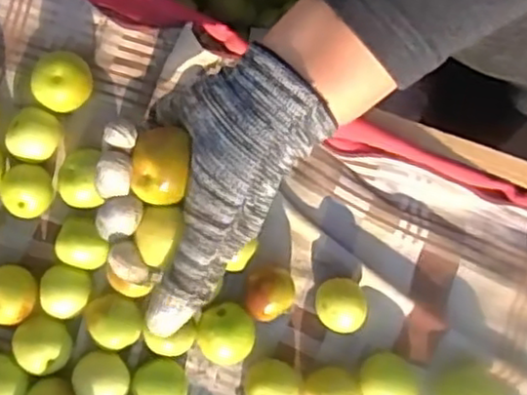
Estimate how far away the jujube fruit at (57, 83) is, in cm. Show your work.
Edges: (29, 82), (93, 82)
Real size ~ 4.0 cm
Size in pixels = 93 - 29 = 64 px
Focal length ~ 680 px
Distance = focal length * real size / size in pixels = 680 * 4.0 / 64 = 42.5 cm
